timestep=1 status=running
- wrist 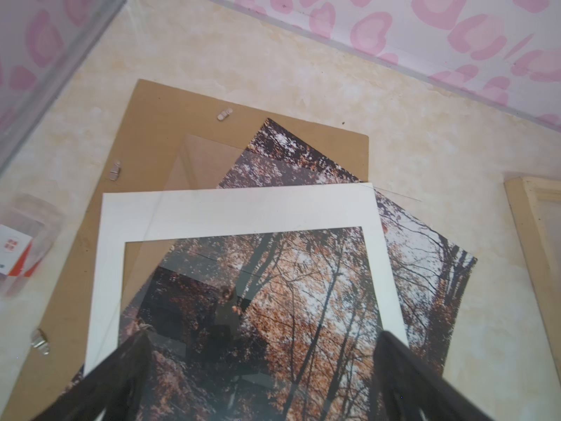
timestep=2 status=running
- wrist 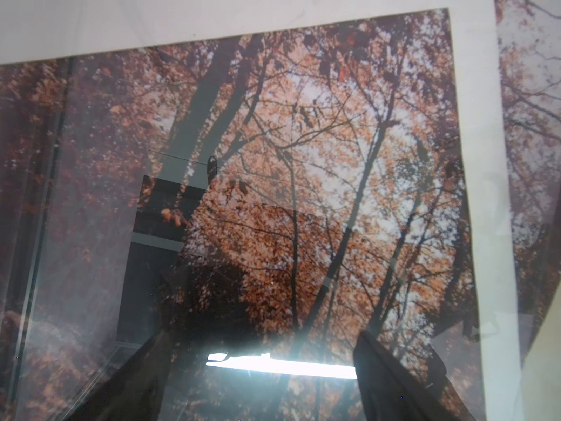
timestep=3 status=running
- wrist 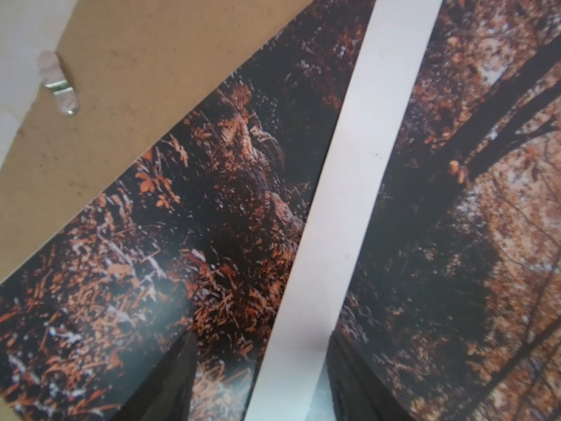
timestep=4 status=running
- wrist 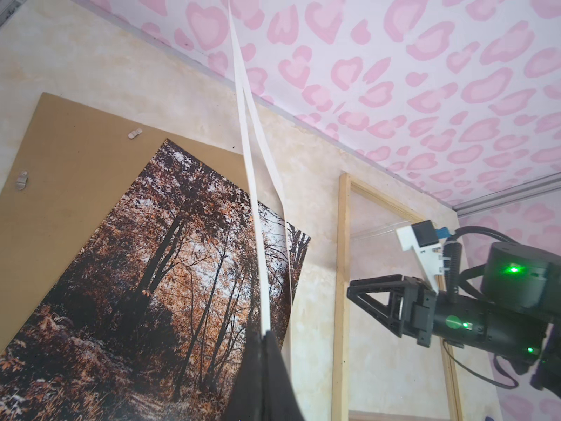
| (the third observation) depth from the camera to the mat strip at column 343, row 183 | 10 centimetres |
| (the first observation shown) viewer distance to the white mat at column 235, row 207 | 26 centimetres |
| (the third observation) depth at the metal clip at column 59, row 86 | 8 centimetres |
